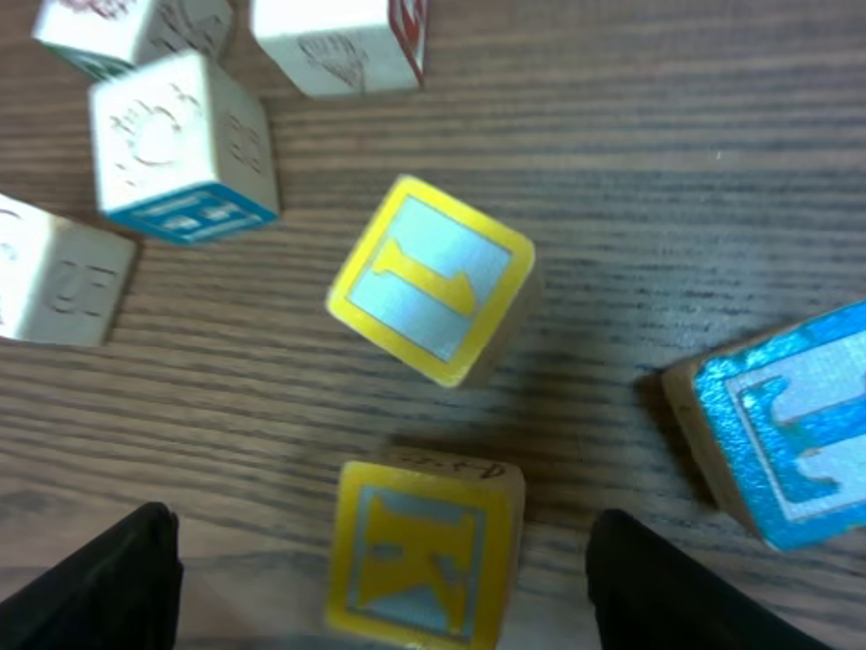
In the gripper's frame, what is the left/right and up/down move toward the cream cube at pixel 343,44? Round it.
Left 1 cm, up 7 cm
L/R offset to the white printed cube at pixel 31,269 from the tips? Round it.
Left 8 cm
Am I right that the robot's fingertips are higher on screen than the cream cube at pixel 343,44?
No
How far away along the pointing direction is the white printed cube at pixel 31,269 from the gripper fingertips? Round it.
5 cm
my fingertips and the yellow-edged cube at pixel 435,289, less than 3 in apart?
Yes
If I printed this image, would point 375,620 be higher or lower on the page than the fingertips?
Lower
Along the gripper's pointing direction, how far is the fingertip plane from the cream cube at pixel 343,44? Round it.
7 cm
